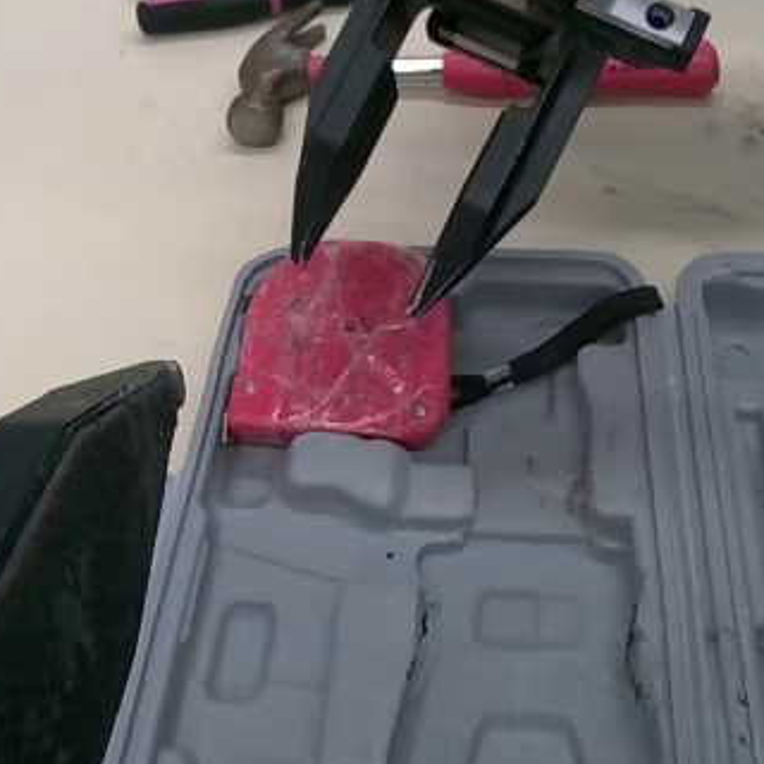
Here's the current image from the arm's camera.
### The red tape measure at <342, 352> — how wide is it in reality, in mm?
Side to side, the width of the red tape measure at <342, 352> is about 58mm.

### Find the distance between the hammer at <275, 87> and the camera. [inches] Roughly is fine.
The depth of the hammer at <275, 87> is 14in.

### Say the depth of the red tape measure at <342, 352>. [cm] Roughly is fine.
The z-distance from the camera to the red tape measure at <342, 352> is 25cm.

